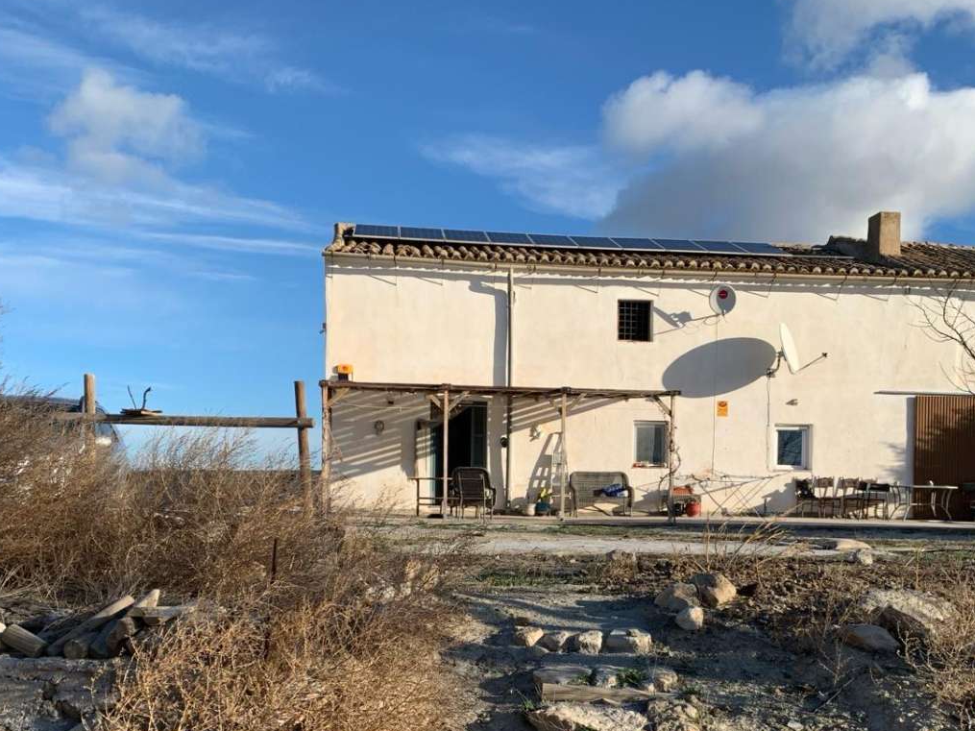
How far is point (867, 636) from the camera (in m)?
5.801
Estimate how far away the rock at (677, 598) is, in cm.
655.1
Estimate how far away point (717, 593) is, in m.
6.590
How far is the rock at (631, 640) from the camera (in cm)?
590.6
